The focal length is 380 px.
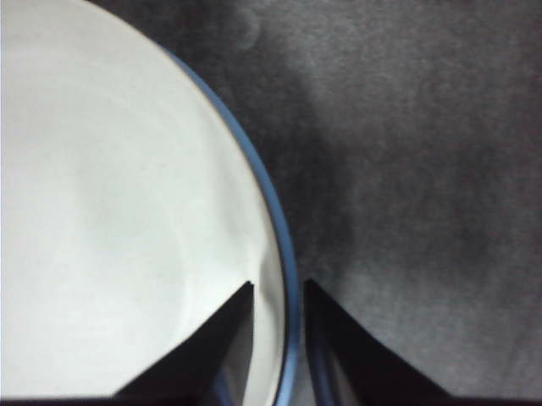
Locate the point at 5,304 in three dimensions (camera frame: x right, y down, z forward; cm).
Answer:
(-12.0, 4.6, 16.8)

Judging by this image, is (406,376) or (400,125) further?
(400,125)

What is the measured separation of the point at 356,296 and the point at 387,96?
0.070 metres

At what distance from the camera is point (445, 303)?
128 mm

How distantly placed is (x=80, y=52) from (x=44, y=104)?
30 mm

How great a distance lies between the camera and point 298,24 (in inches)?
5.29

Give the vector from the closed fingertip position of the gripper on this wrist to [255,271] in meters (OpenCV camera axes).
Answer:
(-0.009, -0.006, 0.006)

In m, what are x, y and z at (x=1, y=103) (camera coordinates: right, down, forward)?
(-0.111, -0.039, 0.153)

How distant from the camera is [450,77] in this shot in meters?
0.122

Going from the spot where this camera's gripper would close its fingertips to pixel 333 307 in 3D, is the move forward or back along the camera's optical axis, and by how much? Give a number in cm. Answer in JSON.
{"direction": "back", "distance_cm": 2.2}

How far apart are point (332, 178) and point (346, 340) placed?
2.53 inches

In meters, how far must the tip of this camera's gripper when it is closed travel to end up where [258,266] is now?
0.012

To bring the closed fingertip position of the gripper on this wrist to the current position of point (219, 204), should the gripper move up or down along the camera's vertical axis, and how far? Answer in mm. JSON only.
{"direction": "up", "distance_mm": 29}

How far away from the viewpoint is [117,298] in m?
0.154

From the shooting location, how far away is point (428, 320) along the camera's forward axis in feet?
0.426

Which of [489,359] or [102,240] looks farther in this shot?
[102,240]

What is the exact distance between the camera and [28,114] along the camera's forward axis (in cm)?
15.1

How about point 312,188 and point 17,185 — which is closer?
point 312,188

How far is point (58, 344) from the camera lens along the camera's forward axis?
0.164m

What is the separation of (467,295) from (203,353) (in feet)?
0.296

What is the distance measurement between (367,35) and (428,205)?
60 millimetres

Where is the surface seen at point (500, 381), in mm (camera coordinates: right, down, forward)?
(73, 59, 125)

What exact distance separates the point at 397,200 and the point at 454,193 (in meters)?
0.018

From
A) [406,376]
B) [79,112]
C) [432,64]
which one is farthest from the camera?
[79,112]

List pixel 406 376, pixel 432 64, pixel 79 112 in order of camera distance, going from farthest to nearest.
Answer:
1. pixel 79 112
2. pixel 432 64
3. pixel 406 376

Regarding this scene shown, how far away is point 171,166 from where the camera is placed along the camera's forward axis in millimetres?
138

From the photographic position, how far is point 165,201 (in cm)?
14.2
